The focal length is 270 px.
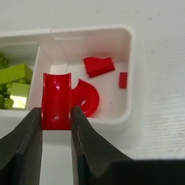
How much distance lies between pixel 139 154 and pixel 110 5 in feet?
0.629

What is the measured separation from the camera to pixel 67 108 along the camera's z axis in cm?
14.2

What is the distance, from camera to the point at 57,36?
283 millimetres

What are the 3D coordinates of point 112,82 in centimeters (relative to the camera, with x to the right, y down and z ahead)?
(2.2, -1.2, 30.6)

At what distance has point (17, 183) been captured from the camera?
0.066m

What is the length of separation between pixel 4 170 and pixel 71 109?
7.7cm

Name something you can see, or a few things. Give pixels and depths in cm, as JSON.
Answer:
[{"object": "curved red lego", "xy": [56, 91], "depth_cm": 14.5}]

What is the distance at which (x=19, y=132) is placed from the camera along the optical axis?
102 millimetres

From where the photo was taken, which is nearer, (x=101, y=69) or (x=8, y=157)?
(x=8, y=157)

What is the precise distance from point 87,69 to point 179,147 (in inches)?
4.91

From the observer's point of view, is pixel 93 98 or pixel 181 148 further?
pixel 93 98

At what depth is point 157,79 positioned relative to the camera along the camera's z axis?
0.295 m

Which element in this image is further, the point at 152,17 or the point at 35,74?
the point at 152,17

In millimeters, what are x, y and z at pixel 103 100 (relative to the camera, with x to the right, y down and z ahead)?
(12, 9, 301)

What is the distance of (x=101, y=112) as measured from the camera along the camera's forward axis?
0.297m

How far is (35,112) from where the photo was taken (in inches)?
5.20

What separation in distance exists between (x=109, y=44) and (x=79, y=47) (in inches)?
1.40

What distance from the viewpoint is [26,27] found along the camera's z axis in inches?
14.62
